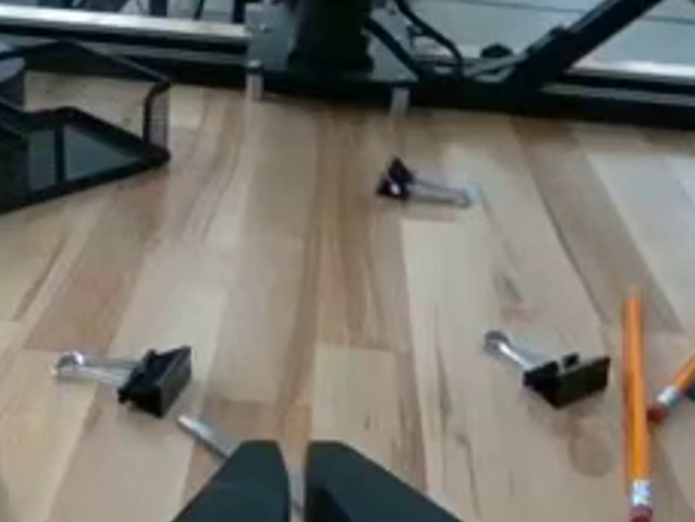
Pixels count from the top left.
Guess how far the point at (68, 396) is from the lens. In inches, please. -> 15.3 in.
Compare the depth of the point at (566, 186) and the point at (368, 59); which is closer to the camera? -> The point at (566, 186).
Tell me: the point at (402, 474) or the point at (341, 86), which is nearer the camera? -> The point at (402, 474).
Give the depth of the point at (320, 98) relative to the camera. In inches, please. -> 29.7 in.
Work out how far the point at (678, 223) is from the camera's viewpoint. In inches, please. -> 24.3 in.
